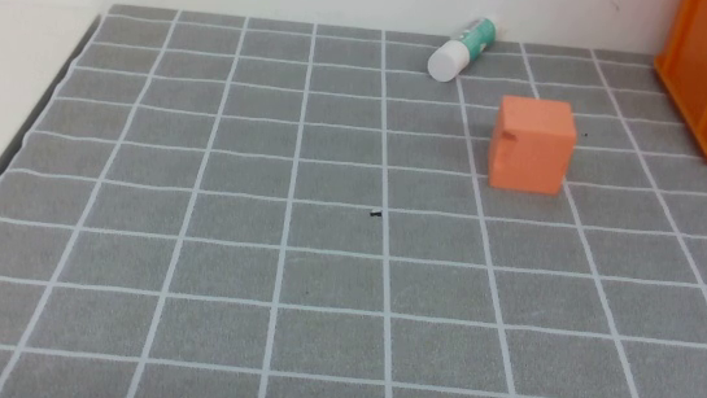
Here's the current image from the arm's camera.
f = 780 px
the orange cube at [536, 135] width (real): 1.6 inches
